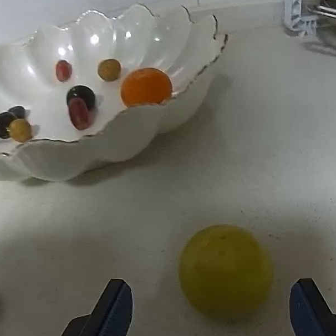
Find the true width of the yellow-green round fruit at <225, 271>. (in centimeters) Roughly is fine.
5 cm.

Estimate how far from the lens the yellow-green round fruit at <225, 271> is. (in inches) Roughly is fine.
6 in.

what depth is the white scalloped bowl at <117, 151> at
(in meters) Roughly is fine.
0.22 m.

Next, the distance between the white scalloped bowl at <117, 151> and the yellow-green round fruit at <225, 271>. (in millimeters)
116 mm.

